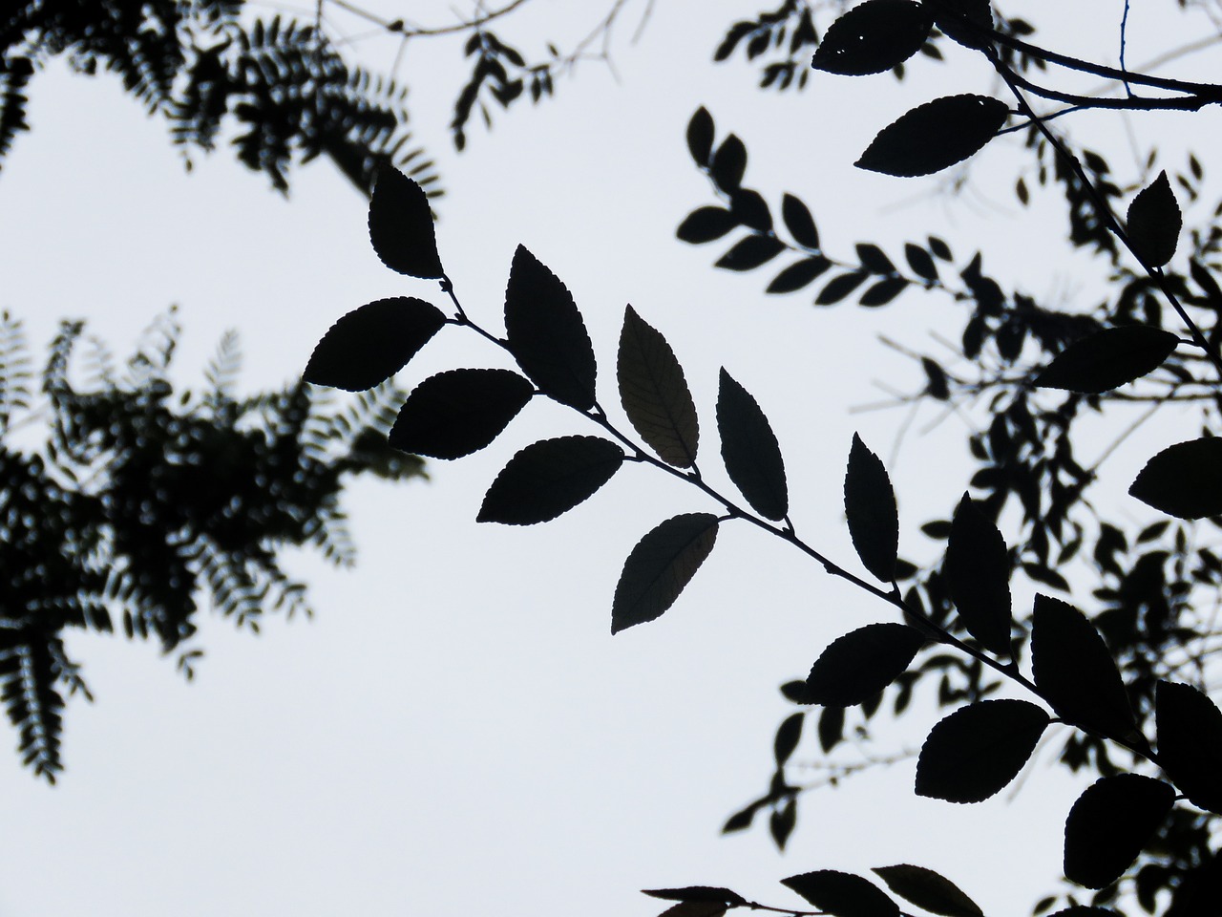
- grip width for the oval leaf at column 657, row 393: 19mm
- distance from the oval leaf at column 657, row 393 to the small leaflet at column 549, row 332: 37mm
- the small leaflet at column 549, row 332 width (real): 21mm
